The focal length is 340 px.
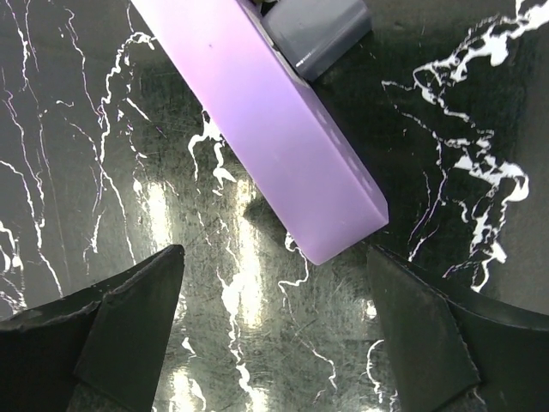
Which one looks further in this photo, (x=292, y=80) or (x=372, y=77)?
(x=372, y=77)

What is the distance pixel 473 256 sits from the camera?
0.152 m

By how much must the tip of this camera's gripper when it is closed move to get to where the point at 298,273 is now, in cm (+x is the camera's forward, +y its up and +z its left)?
(3.1, -1.5, -1.3)

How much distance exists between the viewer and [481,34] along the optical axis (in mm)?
133

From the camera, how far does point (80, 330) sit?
7.3 cm

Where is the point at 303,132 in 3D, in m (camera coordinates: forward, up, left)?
(0.113, 0.026, -0.008)

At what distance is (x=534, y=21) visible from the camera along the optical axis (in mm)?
127

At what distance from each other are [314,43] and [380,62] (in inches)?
1.47

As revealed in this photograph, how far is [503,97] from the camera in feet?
0.444

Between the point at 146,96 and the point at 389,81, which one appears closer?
the point at 389,81

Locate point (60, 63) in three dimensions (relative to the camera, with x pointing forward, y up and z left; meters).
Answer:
(0.195, 0.086, 0.128)

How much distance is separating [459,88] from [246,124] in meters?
0.092

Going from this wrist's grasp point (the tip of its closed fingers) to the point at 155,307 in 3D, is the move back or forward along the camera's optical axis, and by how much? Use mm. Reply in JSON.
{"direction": "back", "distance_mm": 33}

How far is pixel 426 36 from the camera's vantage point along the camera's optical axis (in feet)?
0.454

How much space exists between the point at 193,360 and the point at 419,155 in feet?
0.599

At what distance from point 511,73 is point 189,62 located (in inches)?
4.95

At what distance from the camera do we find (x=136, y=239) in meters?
0.208

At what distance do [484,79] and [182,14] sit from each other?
4.73 inches

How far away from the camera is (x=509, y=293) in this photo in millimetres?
152

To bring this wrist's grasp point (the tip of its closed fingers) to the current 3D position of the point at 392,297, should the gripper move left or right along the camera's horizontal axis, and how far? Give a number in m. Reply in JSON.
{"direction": "right", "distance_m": 0.042}

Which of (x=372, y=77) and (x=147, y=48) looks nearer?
(x=372, y=77)

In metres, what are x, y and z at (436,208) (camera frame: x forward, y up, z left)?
(0.153, 0.001, -0.072)

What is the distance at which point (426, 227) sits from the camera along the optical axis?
0.511 feet

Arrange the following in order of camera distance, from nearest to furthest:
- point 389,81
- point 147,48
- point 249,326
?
point 389,81 → point 147,48 → point 249,326

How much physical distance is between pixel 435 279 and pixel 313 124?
6.2 centimetres

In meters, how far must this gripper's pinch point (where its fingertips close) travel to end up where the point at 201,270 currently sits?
0.068

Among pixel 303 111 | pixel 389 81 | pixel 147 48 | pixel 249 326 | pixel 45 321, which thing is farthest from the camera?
pixel 249 326
